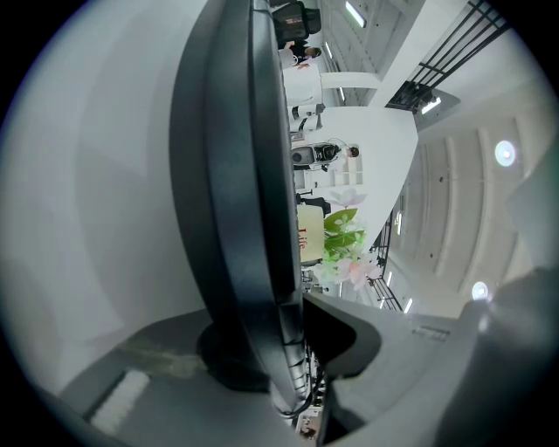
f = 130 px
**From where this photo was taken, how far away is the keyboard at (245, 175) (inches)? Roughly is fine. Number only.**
3

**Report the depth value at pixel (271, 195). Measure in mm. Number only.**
90

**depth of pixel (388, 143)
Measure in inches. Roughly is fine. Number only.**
85

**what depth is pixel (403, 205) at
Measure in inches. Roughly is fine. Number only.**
192

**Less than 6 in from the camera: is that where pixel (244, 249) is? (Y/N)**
Y

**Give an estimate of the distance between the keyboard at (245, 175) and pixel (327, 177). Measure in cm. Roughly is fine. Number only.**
293

